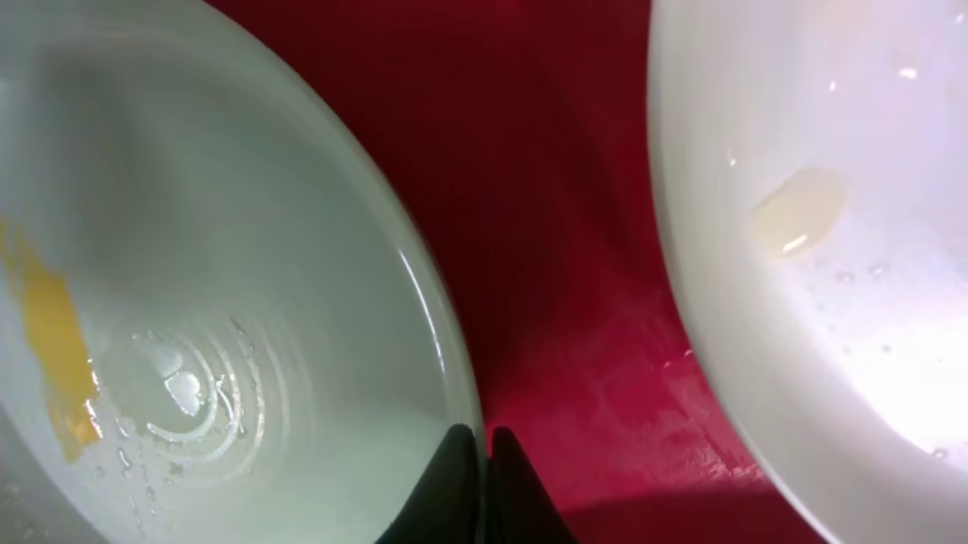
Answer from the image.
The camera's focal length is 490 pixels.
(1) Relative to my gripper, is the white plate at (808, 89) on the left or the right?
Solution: right
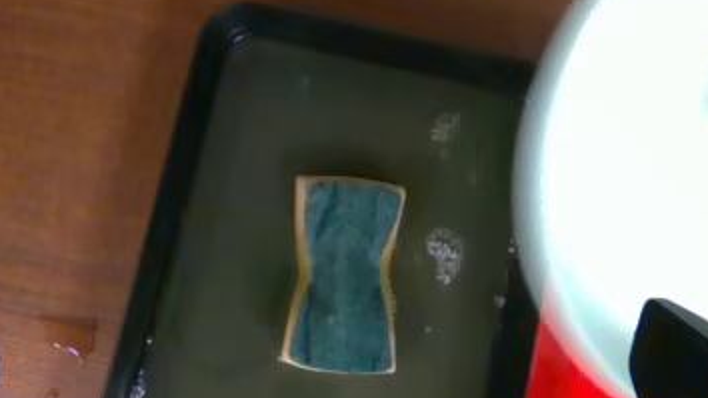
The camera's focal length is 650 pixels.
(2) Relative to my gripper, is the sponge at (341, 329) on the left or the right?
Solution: right
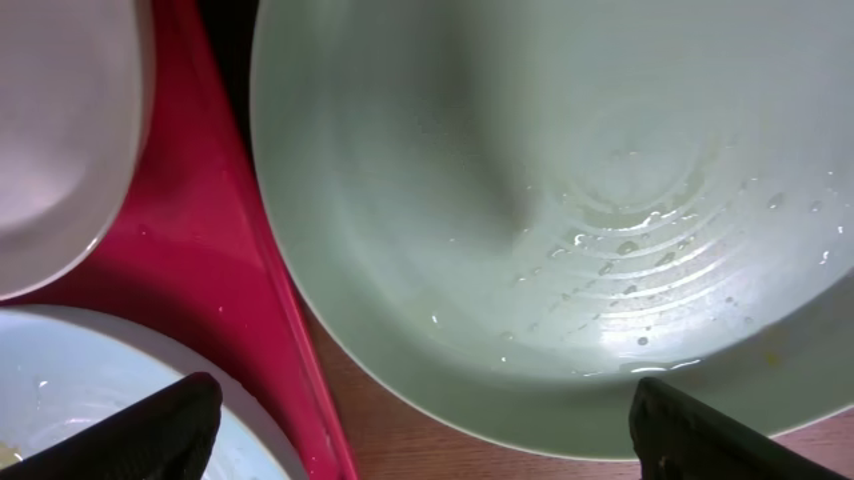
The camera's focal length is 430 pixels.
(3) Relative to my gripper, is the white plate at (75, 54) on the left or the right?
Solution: left
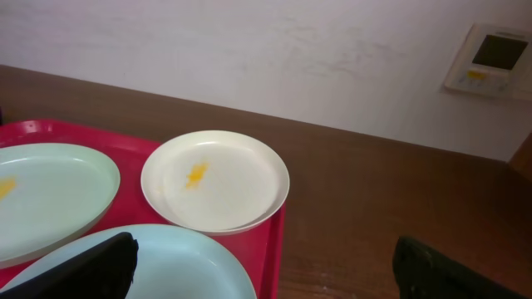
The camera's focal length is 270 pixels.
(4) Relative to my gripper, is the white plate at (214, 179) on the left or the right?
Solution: left
